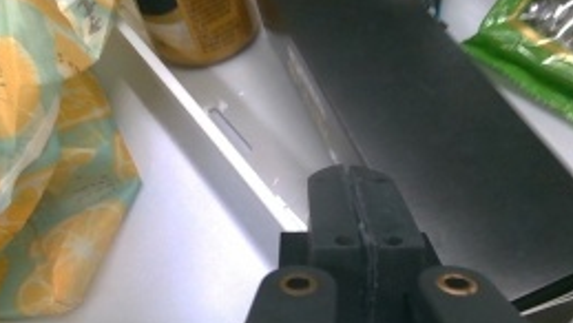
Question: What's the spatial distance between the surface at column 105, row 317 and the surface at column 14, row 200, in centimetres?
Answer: Around 5.5 cm, point to point.

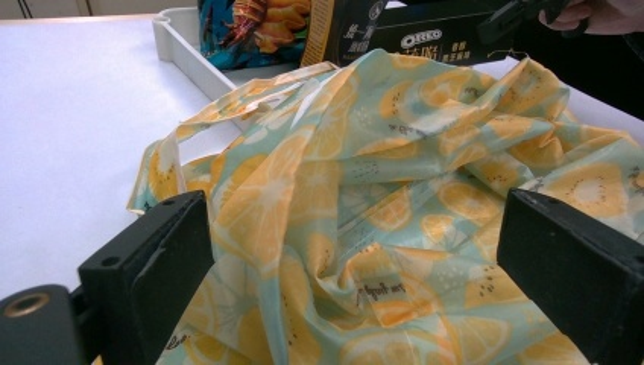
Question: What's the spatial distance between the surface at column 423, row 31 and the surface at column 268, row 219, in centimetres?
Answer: Around 28.9 cm, point to point.

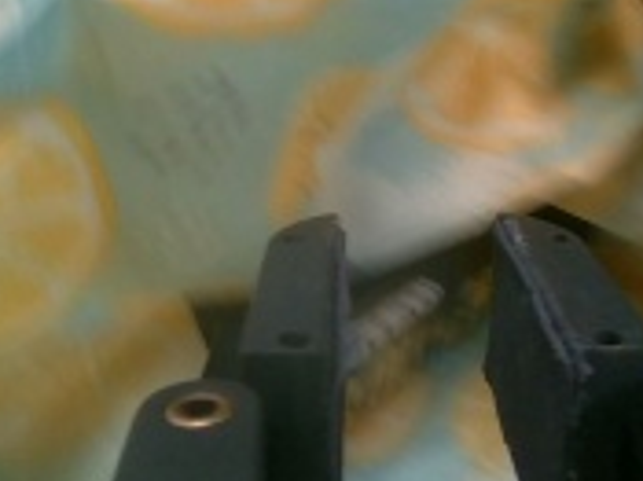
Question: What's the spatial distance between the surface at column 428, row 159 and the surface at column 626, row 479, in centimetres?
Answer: Around 8.1 cm, point to point.

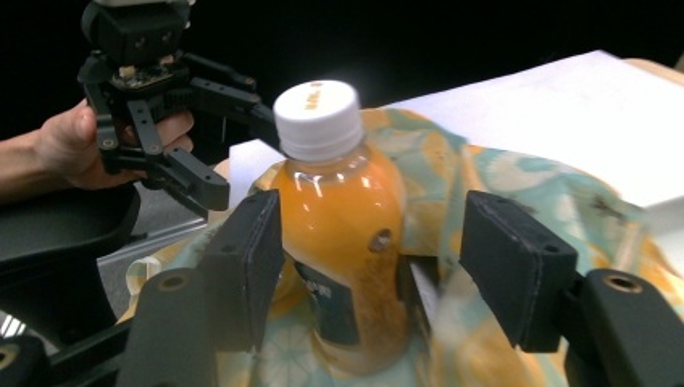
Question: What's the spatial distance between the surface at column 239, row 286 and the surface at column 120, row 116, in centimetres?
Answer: Around 20.5 cm, point to point.

